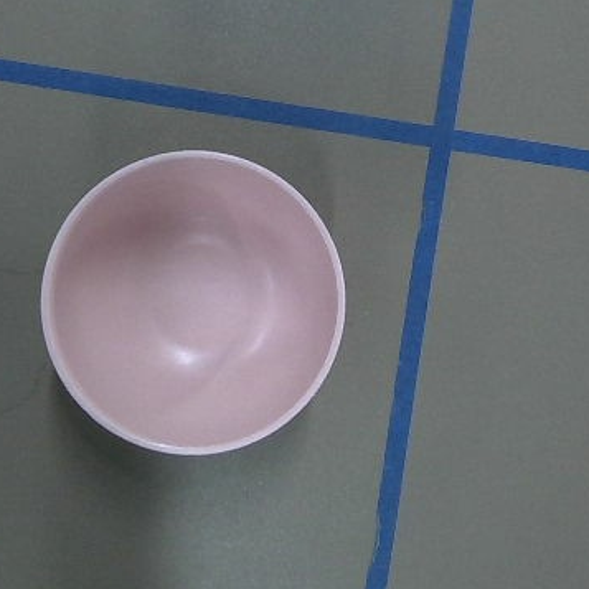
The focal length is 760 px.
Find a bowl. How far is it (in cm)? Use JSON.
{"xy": [192, 304], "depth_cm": 36.2}
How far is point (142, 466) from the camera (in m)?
0.363
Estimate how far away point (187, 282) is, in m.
0.364
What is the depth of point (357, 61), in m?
0.367
